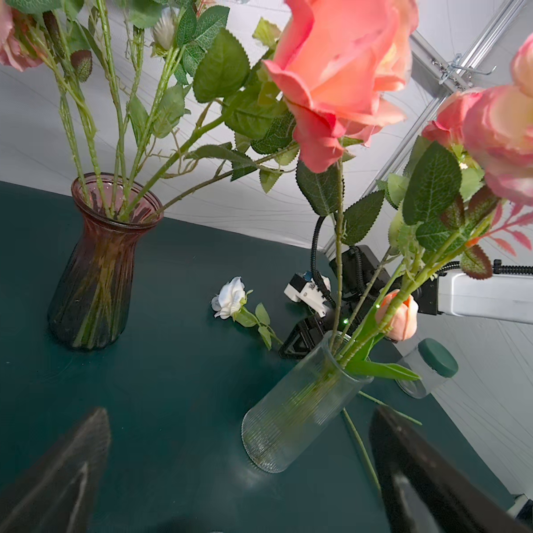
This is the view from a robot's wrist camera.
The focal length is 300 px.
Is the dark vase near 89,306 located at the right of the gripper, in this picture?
no
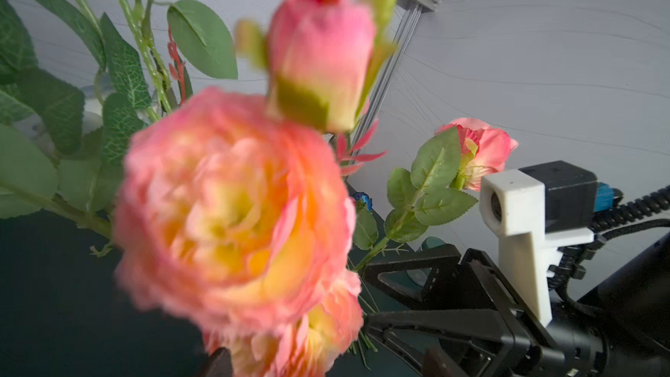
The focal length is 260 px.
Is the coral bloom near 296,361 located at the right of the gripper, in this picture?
no
